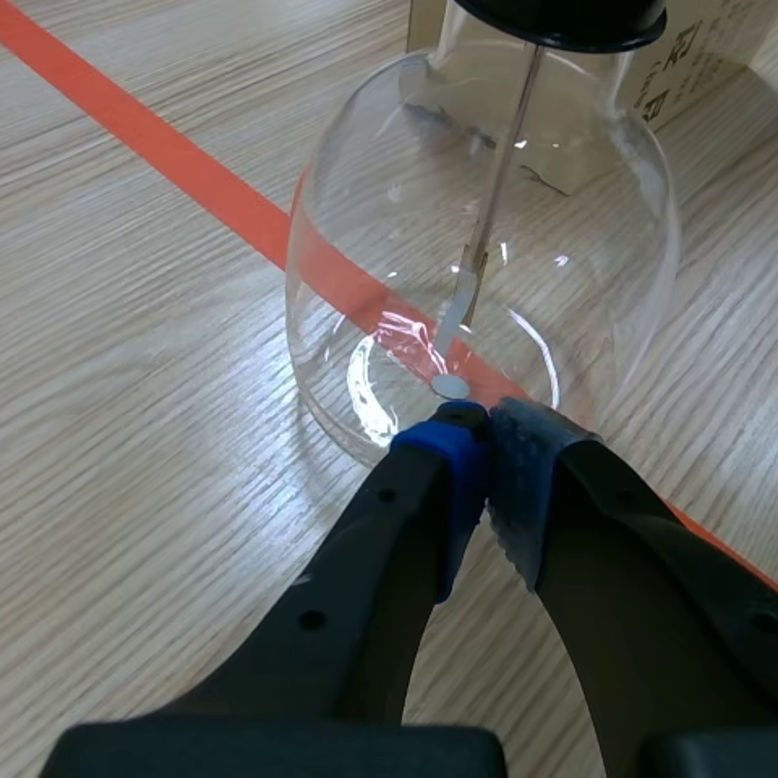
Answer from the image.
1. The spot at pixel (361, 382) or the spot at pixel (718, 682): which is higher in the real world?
the spot at pixel (718, 682)
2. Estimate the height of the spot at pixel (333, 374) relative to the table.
0.6 inches
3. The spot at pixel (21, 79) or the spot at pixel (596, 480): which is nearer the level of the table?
the spot at pixel (21, 79)
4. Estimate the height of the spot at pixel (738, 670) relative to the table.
4.1 inches
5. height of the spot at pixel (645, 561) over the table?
3.7 inches
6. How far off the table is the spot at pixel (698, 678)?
3.8 inches
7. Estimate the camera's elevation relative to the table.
6.5 inches
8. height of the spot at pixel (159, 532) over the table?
0.0 inches
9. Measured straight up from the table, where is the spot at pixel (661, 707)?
3.4 inches
